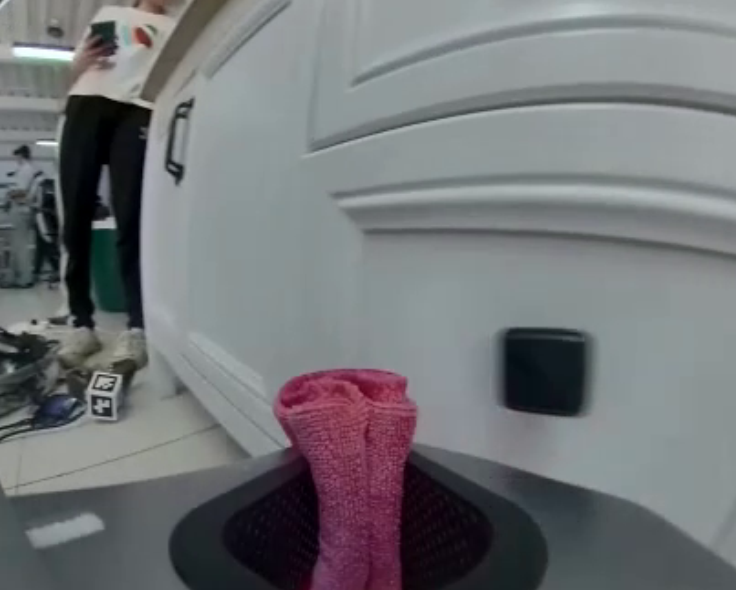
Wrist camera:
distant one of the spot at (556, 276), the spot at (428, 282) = the spot at (428, 282)
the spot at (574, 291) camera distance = 0.092 meters
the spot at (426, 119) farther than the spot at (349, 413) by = 0.042 meters
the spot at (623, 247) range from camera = 0.079 meters
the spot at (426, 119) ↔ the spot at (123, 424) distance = 0.763 meters
